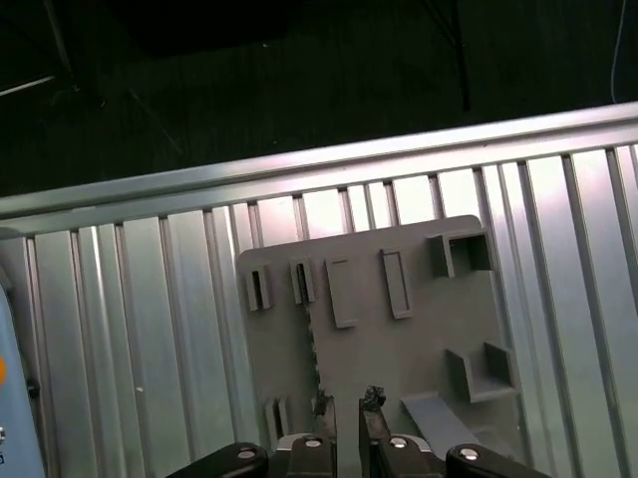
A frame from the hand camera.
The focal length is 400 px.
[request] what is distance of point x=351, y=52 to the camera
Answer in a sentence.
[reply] Point x=351, y=52 sits about 47 inches away.
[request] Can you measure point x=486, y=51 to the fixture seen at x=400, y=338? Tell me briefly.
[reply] Looks like 46 inches.
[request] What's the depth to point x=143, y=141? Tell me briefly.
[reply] 46 inches or so.
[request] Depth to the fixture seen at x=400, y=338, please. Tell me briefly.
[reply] About 13 inches.
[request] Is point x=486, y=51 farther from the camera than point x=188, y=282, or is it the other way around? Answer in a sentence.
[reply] Point x=486, y=51 is deeper.
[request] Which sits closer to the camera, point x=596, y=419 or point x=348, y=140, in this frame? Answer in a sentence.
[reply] Point x=596, y=419 is nearer.
